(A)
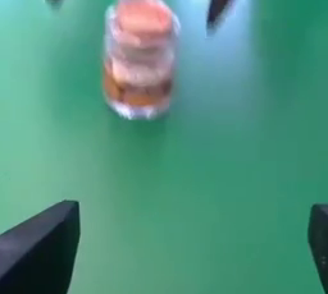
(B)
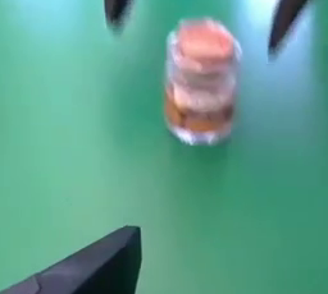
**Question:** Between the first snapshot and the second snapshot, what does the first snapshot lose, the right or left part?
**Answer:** left

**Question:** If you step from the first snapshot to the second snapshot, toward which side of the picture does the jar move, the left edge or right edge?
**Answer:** right edge

